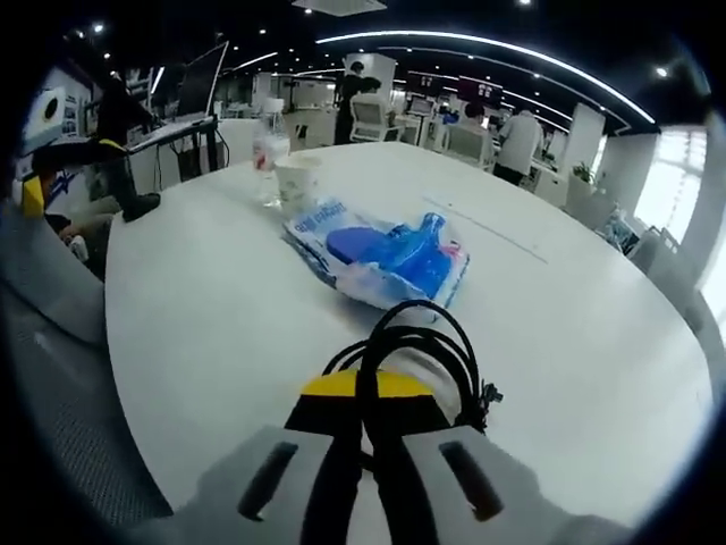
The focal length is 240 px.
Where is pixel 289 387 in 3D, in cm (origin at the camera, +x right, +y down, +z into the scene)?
(-5.9, 9.0, 15.8)

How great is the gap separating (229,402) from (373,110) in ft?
10.088

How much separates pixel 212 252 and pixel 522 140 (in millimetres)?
2792

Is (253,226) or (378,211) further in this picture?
(378,211)

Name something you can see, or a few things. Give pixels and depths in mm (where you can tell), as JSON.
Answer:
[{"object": "white table", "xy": [204, 329], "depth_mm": 180}, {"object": "water bottle", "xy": [270, 141]}, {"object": "blue plastic package", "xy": [387, 256]}, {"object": "paper cup", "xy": [297, 182], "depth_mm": 300}]

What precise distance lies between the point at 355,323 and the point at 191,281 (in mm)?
195

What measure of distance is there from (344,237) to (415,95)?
12.532ft

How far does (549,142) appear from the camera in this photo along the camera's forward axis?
379.6cm

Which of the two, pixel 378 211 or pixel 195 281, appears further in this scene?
pixel 378 211

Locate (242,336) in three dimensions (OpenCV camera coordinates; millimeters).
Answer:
(-110, 60, 184)

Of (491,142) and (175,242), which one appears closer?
(175,242)

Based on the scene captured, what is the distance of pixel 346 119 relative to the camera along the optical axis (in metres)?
3.270

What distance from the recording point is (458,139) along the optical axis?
2.105m

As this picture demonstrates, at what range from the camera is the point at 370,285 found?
7.96 inches

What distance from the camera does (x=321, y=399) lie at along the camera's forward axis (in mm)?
82

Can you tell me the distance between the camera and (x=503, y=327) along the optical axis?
0.754ft

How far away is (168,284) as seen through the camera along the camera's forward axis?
0.209 metres

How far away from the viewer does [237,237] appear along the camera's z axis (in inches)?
11.58
